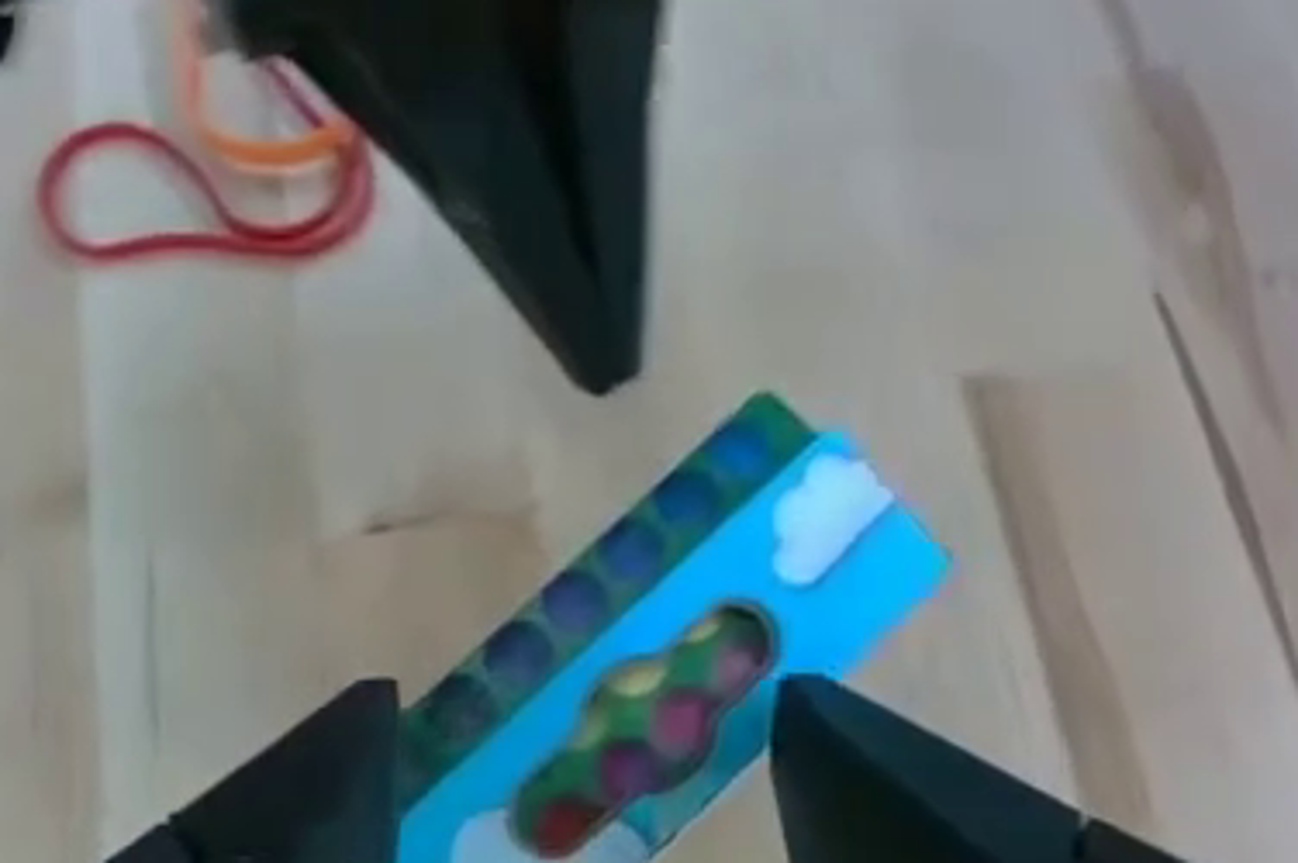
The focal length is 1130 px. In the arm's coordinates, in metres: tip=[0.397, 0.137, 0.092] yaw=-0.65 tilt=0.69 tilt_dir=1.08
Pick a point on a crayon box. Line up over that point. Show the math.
Crayon box: pixel (657, 712)
Where the gripper would land: (617, 757)
Offset right in the picture ≈ 0.004 m
Offset up in the picture ≈ 0.004 m
Picture right, in the arm's axes = (cos(yaw), sin(yaw)) = (cos(-0.65), sin(-0.65)) = (0.796, -0.605)
Picture up, in the arm's axes = (-sin(yaw), cos(yaw)) = (0.605, 0.796)
Move = offset right * picture right + offset up * picture up = 0.004 * (0.796, -0.605) + 0.004 * (0.605, 0.796) = (0.006, 0.001) m
New position = tip + move = (0.397, 0.137) + (0.006, 0.001) = (0.403, 0.138) m
Length of the move = sqrt(0.006^2 + 0.001^2) = 0.006 m
Lined up before moving (within 0.02 m)? 0.006 < 0.02, so yes
